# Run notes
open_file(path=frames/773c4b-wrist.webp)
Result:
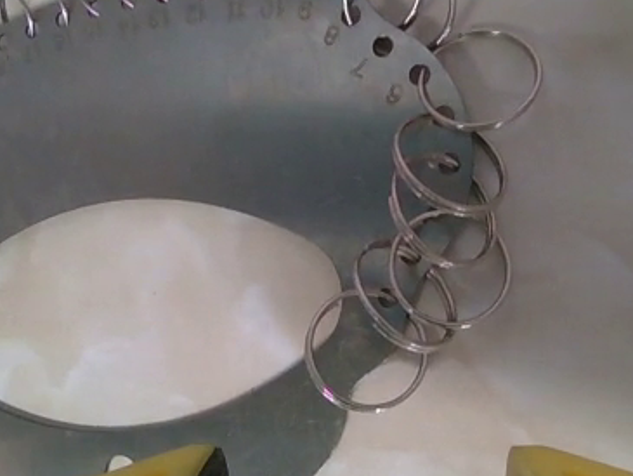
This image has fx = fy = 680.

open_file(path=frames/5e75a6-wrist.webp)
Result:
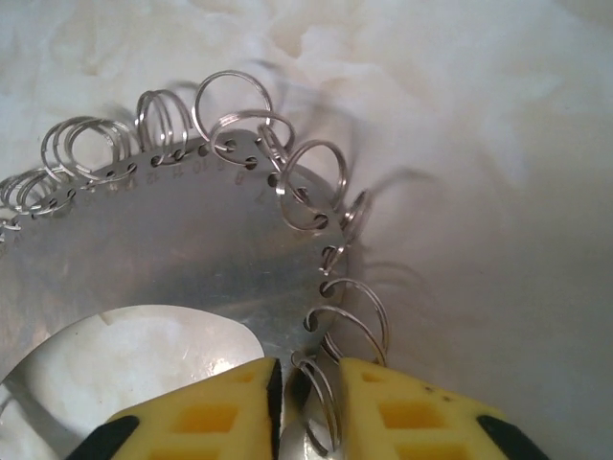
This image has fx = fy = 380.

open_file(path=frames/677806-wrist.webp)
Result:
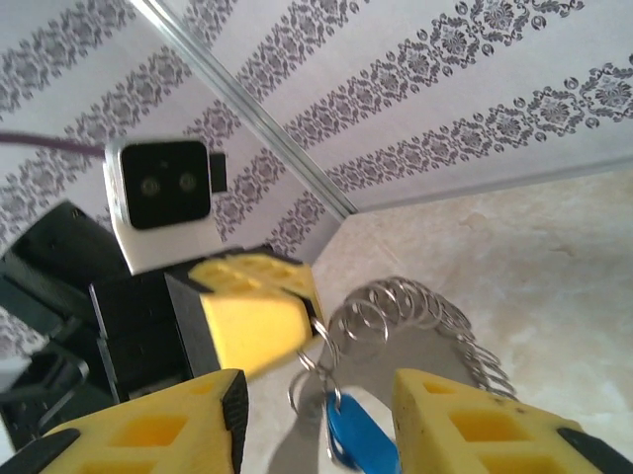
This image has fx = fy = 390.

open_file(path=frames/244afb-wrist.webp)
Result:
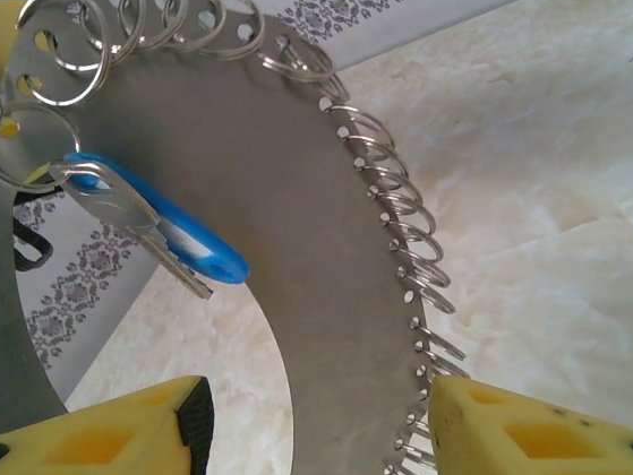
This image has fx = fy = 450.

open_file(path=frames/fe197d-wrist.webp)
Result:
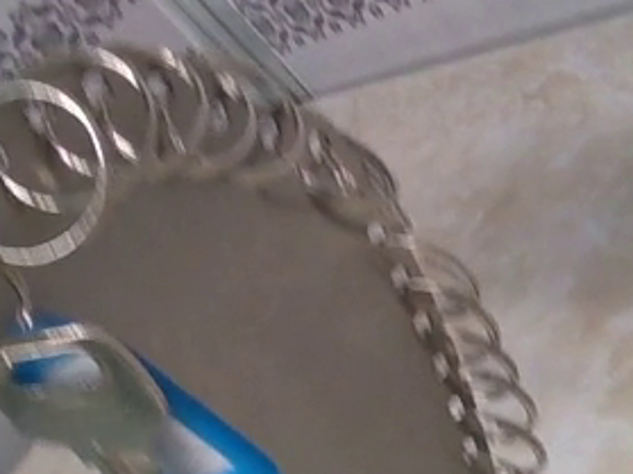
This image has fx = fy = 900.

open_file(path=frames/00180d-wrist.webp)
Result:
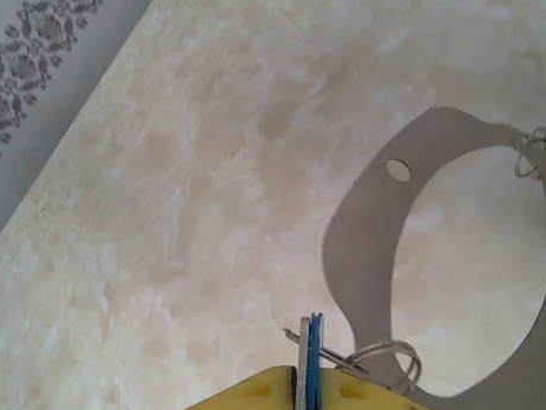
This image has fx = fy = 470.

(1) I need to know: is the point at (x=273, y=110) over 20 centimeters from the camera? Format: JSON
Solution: {"answer": true}
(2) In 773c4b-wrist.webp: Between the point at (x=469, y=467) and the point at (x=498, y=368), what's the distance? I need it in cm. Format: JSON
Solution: {"answer_cm": 1.9}
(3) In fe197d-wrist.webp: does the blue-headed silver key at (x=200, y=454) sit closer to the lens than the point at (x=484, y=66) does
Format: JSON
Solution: {"answer": true}
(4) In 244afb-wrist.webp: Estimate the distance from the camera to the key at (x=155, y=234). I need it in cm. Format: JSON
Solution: {"answer_cm": 10.5}
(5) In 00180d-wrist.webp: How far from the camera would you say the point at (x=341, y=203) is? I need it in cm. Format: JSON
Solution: {"answer_cm": 28.5}
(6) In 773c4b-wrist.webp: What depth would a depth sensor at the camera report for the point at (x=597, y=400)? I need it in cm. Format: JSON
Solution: {"answer_cm": 11.8}
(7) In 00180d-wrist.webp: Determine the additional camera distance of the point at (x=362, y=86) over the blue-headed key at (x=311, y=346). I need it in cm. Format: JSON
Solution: {"answer_cm": 22.9}
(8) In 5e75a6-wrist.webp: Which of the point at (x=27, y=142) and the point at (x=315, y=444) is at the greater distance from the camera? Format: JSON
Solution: {"answer": "point at (x=27, y=142)"}
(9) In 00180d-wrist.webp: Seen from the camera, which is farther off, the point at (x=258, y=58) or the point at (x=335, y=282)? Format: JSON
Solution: {"answer": "point at (x=258, y=58)"}
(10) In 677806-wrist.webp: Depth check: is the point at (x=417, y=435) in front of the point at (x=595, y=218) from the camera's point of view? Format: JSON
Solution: {"answer": true}
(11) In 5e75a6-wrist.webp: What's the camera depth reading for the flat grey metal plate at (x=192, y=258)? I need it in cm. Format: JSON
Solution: {"answer_cm": 11.5}
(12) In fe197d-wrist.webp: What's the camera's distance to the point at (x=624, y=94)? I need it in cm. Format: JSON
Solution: {"answer_cm": 48.0}
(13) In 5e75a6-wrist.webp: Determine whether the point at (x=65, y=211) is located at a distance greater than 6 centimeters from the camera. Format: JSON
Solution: {"answer": true}
